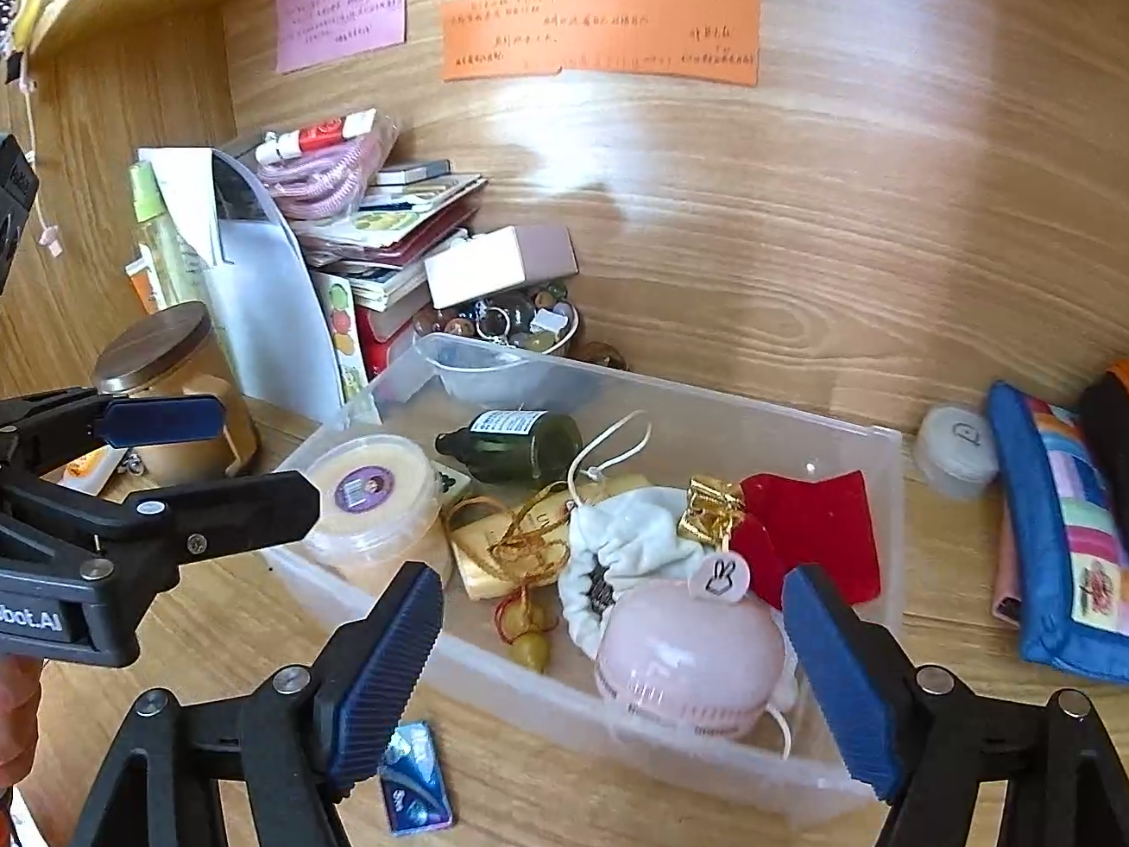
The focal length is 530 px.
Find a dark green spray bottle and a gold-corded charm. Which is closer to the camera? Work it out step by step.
Dark green spray bottle: at (514, 445), depth ≈ 25.8 cm
Gold-corded charm: at (519, 553), depth ≈ 23.1 cm
Comparison: 23.1 < 25.8
Closer to the camera: gold-corded charm
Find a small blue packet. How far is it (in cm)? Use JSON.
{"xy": [416, 778], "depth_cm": 17.0}
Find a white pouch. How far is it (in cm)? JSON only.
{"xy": [627, 544], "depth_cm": 20.5}
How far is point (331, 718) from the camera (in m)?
0.06
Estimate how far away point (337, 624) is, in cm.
22.0
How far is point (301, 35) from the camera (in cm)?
28.7
